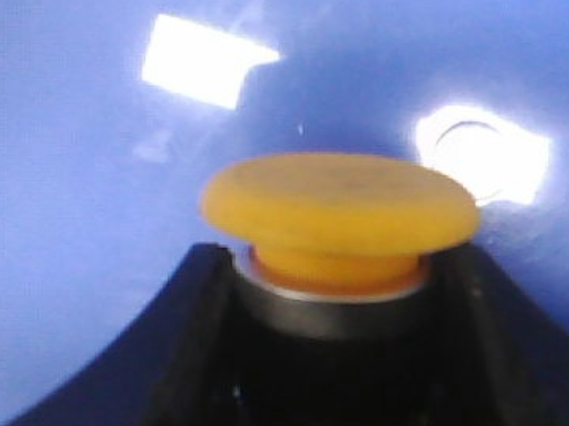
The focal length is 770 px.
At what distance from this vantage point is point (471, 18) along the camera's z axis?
0.485 feet

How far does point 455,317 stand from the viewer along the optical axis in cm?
10.8

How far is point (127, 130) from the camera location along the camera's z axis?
0.158m

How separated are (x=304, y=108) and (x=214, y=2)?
0.091 feet

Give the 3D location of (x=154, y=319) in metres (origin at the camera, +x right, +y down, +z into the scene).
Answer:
(-0.016, 0.013, 0.101)

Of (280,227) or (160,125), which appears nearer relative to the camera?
(280,227)

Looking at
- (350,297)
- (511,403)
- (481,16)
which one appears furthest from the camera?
(481,16)

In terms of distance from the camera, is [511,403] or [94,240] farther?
[94,240]

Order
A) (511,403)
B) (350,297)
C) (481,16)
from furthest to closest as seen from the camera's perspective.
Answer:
(481,16) → (350,297) → (511,403)

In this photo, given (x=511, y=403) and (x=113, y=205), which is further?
(x=113, y=205)

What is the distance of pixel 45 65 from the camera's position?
6.18 inches

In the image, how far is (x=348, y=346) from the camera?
0.106 m

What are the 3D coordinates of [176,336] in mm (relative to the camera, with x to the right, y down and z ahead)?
(-13, 14, 94)

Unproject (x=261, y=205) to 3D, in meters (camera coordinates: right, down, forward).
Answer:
(-0.003, -0.001, 0.114)

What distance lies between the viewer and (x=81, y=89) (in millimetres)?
157

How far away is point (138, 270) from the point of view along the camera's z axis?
16.2 centimetres

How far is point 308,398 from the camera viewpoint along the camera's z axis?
110 mm

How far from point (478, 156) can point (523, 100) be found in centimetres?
1.4

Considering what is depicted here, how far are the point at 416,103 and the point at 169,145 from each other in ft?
0.165

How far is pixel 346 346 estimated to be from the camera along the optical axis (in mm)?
106

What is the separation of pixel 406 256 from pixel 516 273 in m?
0.051

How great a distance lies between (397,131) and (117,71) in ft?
0.188
